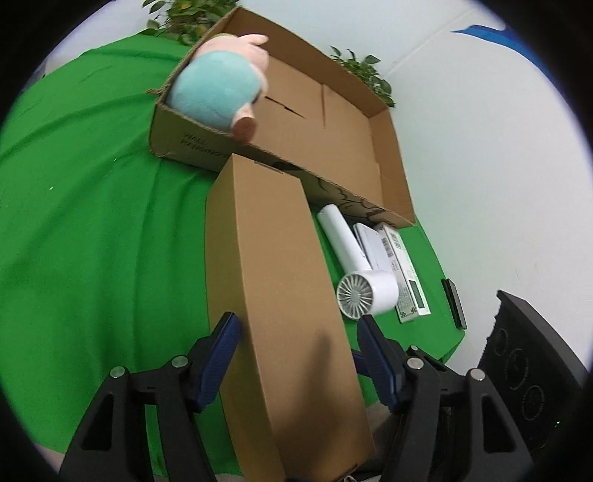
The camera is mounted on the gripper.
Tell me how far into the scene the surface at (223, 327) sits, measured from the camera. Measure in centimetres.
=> Depth: 9.9 centimetres.
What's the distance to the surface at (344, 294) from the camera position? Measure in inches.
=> Estimated at 9.8 inches.
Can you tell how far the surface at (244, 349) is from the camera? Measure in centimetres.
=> Depth: 11.8 centimetres.
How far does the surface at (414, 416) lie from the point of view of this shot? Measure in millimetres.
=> The surface at (414, 416) sits about 49 millimetres away.
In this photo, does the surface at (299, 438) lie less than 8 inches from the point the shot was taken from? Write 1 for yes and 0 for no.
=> 1
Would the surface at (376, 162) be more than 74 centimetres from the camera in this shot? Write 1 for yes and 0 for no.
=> 0
